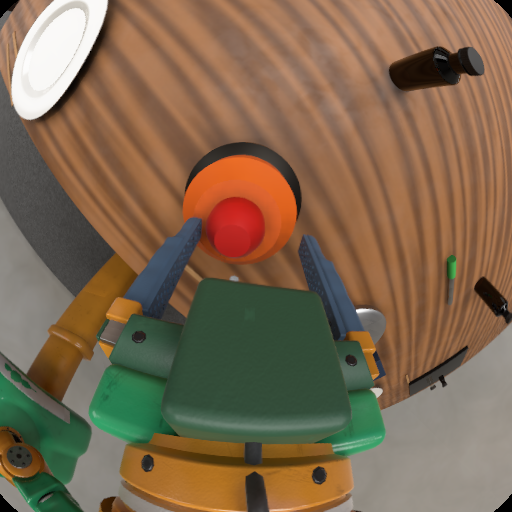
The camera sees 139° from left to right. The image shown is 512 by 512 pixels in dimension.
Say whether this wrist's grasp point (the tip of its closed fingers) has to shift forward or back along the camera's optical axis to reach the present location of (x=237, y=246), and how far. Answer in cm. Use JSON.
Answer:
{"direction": "back", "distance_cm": 2.9}

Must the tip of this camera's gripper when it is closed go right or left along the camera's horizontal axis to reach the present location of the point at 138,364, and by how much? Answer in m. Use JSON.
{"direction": "left", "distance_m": 0.028}

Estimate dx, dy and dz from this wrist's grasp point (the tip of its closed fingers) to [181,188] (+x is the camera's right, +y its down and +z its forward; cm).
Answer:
(-9.1, -6.9, 8.0)

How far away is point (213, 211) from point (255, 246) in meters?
0.04

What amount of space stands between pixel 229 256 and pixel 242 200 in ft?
0.13

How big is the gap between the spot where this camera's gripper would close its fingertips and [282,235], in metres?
0.03

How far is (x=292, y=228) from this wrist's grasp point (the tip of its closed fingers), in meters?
0.04

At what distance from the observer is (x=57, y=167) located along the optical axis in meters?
0.21

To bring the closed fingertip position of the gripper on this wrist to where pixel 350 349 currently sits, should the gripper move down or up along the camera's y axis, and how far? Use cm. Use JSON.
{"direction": "down", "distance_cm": 4.9}

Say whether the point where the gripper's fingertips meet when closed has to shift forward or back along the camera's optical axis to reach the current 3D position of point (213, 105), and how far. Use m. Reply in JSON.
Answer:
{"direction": "forward", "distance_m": 0.027}

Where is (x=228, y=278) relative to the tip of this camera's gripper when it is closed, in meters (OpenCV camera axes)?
(-0.039, 0.051, 0.152)

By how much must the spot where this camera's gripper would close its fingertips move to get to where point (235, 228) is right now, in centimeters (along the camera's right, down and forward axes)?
(-0.9, -0.1, -3.5)

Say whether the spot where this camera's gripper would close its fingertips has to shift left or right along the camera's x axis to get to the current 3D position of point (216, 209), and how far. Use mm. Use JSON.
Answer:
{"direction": "left", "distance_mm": 24}

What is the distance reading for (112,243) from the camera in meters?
0.29

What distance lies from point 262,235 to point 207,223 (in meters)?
0.04

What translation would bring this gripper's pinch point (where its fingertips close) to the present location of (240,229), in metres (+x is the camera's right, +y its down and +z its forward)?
(-0.006, 0.000, -0.035)

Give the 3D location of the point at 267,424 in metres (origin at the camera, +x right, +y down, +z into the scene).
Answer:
(0.002, 0.024, 0.024)

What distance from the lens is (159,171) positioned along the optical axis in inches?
9.24

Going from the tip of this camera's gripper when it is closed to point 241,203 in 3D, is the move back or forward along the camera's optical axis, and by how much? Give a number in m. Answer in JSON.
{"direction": "back", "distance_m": 0.027}

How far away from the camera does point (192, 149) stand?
0.22 metres
